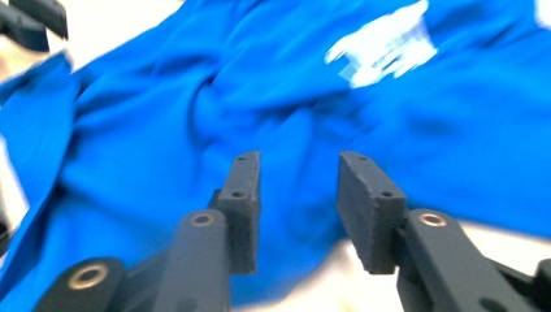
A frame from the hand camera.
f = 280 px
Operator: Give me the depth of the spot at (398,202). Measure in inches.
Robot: 3 inches
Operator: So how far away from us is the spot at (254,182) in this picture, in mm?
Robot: 81 millimetres
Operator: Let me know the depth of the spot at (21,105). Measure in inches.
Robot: 8 inches
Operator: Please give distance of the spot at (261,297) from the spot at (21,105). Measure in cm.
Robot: 23 centimetres
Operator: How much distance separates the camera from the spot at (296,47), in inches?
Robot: 8 inches
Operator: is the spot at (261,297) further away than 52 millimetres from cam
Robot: yes
